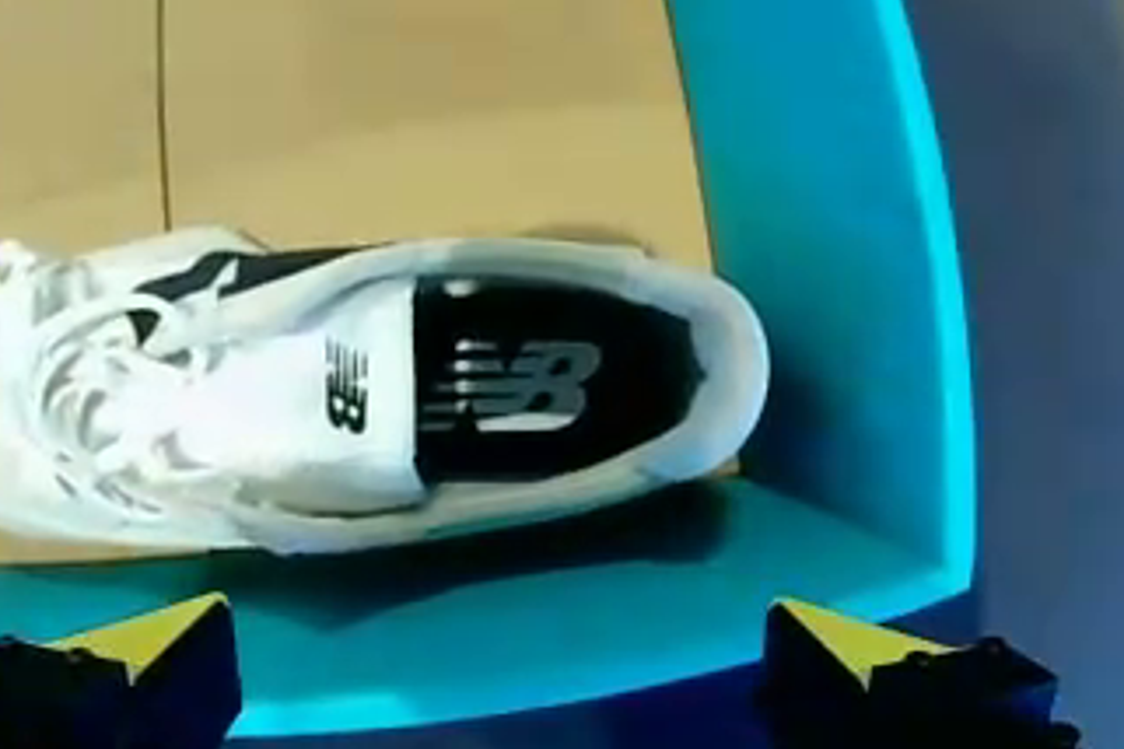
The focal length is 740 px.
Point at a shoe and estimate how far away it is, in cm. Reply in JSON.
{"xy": [197, 390], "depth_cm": 17.8}
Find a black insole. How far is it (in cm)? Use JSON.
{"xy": [540, 376], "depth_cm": 22.8}
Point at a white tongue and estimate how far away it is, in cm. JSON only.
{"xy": [306, 418], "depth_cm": 17.1}
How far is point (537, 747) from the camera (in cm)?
27.6
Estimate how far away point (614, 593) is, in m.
0.18
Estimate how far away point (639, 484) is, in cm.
17.6
